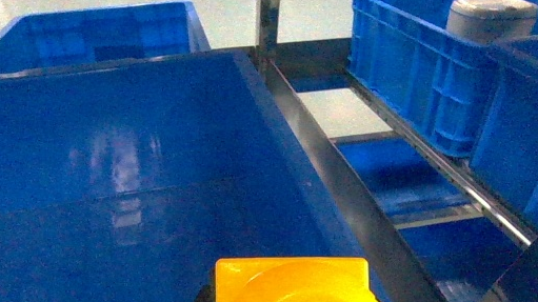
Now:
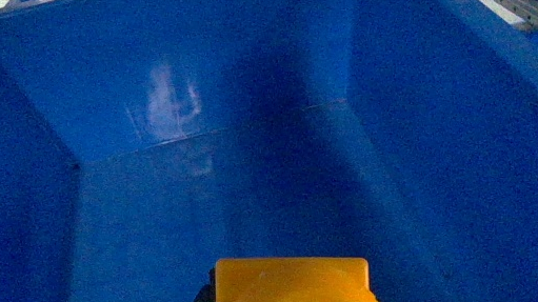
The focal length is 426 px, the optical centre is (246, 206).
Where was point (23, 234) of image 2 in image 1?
out of view
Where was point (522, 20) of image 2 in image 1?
[390, 129]
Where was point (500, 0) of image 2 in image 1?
[377, 111]
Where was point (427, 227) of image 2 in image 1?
hidden
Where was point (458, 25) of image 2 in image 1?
[268, 132]
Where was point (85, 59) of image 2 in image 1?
[9, 126]
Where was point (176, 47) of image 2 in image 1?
[88, 125]
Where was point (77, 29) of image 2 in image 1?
[4, 103]
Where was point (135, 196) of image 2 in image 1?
[39, 244]
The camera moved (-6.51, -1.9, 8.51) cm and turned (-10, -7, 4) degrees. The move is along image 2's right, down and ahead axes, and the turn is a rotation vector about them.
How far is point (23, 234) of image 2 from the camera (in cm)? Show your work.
In image 1: out of view, so can't triangulate
Depth ≈ 34.1 cm
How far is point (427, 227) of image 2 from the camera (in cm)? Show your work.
In image 1: hidden, so can't triangulate
Depth ≈ 33.5 cm
